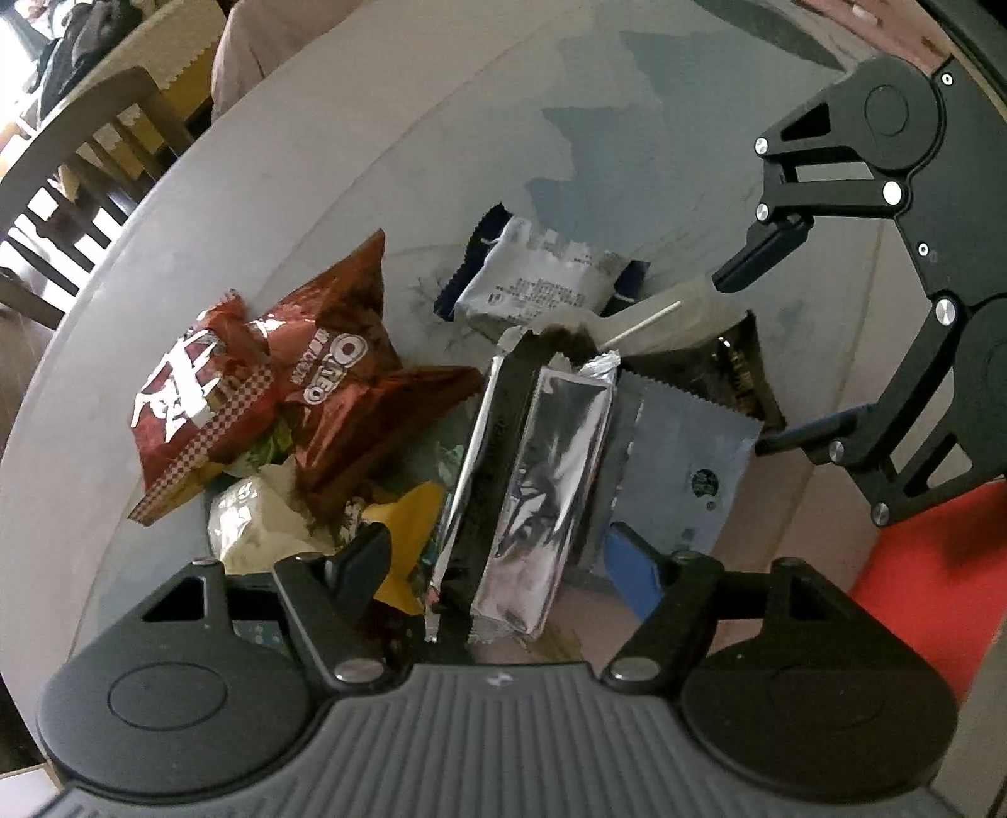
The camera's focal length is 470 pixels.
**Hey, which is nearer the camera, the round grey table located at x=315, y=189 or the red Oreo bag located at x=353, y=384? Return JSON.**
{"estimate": "red Oreo bag"}

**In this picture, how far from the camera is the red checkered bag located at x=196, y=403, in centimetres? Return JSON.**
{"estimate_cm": 17.7}

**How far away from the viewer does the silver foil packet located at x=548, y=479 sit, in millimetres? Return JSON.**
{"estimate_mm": 164}

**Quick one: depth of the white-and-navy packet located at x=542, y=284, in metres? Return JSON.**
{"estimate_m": 0.201}

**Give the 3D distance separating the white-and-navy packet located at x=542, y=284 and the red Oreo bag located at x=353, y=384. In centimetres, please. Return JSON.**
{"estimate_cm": 9.3}

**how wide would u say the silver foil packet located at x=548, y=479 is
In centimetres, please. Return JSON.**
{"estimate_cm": 2.8}

